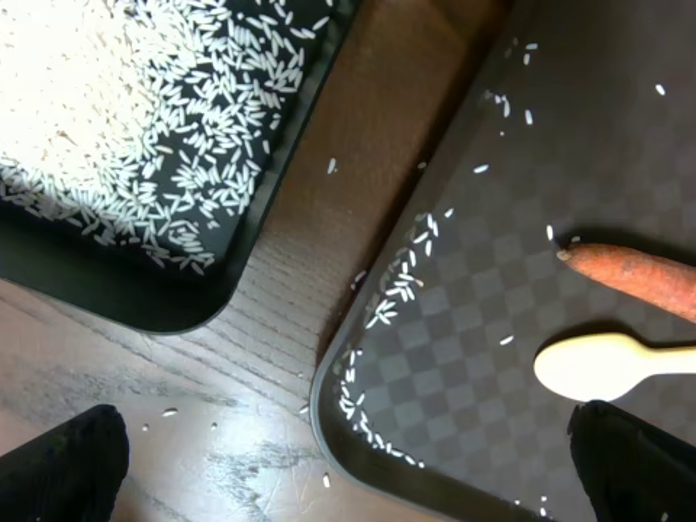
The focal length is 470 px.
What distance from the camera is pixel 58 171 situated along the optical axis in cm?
17.8

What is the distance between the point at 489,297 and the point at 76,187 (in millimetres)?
175

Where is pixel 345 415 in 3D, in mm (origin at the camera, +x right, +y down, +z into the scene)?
(-1, 70, 213)

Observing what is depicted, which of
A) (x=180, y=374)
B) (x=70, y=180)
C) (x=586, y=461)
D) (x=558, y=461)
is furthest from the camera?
(x=558, y=461)

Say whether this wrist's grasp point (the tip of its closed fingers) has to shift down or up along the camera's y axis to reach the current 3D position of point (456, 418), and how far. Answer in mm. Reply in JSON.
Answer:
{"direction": "down", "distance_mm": 39}

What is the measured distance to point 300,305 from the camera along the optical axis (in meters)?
0.202

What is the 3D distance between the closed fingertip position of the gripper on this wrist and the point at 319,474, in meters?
0.145

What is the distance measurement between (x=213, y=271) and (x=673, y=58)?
0.682 ft

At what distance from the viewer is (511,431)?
223 millimetres

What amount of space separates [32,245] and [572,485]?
0.875ft

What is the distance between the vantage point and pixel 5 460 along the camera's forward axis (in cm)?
7.1

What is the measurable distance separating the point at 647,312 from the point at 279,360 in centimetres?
17.0

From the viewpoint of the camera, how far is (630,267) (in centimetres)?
20.2

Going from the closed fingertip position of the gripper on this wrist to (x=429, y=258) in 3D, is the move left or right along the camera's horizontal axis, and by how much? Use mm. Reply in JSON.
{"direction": "right", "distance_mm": 36}

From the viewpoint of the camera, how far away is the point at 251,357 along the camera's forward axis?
206 millimetres

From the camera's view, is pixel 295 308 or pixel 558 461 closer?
pixel 295 308

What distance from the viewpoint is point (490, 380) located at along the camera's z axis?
216 mm

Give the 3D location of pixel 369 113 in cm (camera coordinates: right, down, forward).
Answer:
(0.8, -5.8, 18.7)

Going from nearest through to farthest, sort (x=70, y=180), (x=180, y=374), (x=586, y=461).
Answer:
(x=586, y=461), (x=70, y=180), (x=180, y=374)

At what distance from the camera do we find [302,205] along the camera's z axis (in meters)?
0.193

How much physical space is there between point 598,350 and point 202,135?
197mm

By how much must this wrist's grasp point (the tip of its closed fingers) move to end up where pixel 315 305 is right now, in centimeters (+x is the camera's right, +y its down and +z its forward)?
(-1.3, -1.5, 10.8)

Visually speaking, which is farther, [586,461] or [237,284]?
[237,284]

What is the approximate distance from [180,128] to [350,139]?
6.6 cm

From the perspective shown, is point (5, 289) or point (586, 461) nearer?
point (586, 461)

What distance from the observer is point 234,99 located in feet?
0.591

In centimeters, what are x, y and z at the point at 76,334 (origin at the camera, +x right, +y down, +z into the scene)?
(-11.4, 3.1, 19.6)
